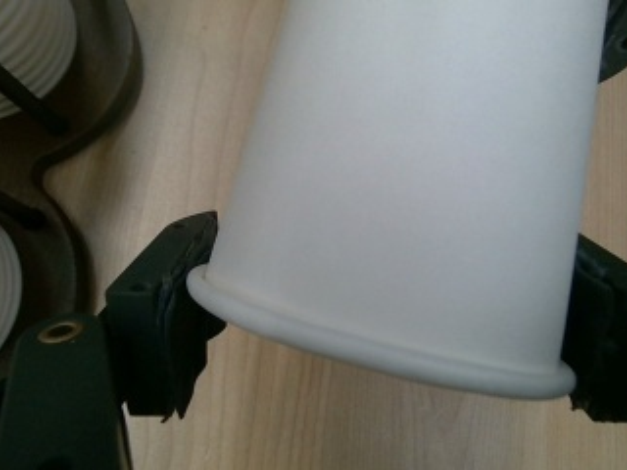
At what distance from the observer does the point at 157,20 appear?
193mm

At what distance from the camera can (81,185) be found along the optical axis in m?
0.175

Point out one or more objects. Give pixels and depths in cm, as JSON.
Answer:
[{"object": "cup", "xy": [414, 177], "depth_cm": 5.6}]

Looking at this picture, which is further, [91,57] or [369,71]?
[91,57]

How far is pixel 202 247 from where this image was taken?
0.280ft

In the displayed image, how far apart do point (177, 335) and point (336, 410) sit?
11.6 cm

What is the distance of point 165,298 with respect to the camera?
2.79 inches

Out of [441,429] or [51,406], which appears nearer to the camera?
[51,406]

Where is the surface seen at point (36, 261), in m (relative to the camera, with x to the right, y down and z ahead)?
(-0.102, 0.010, 0.156)

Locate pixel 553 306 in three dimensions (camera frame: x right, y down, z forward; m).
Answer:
(0.036, 0.011, 0.062)

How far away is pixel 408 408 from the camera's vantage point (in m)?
0.175

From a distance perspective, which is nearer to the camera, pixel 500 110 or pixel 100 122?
pixel 500 110

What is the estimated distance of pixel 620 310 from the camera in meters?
0.065

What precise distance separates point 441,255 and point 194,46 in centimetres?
17.8

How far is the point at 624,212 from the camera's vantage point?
0.678 feet

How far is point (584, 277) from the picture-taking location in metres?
0.070

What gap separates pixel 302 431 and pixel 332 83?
0.146 meters

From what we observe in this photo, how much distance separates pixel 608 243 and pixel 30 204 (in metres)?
0.253
